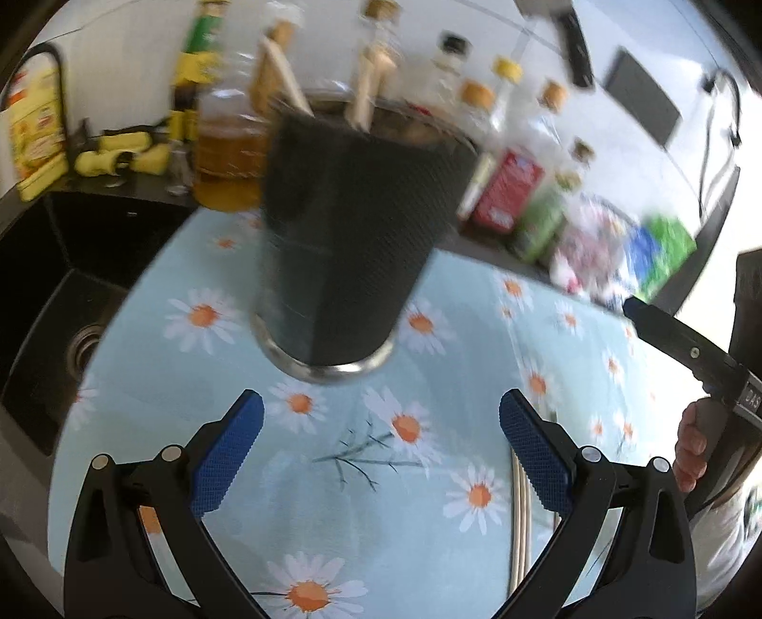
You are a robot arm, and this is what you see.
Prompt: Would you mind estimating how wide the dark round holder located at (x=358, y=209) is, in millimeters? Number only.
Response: 83

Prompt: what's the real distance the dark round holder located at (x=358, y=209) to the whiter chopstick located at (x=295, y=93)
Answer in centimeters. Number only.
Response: 5.7

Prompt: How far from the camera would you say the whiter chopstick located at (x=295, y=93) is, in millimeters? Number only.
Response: 90

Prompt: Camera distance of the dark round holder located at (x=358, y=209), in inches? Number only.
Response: 4.2

